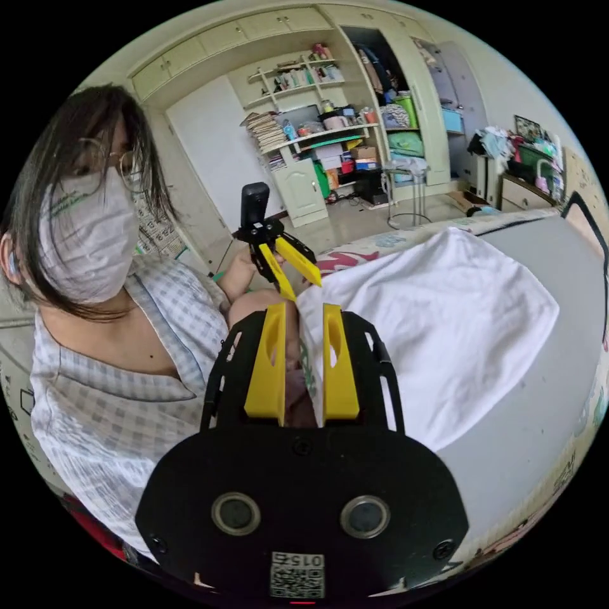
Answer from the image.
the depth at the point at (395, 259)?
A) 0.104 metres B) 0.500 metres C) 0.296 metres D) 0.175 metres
C)
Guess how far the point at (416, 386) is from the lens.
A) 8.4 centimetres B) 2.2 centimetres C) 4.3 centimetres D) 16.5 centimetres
D)
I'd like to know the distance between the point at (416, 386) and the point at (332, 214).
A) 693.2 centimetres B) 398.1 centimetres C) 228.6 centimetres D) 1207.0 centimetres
C)
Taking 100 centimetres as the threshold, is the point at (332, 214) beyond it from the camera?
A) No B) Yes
B)
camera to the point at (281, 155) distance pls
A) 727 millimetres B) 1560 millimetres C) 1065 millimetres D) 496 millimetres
B)
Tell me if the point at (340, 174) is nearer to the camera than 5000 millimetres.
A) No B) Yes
B)
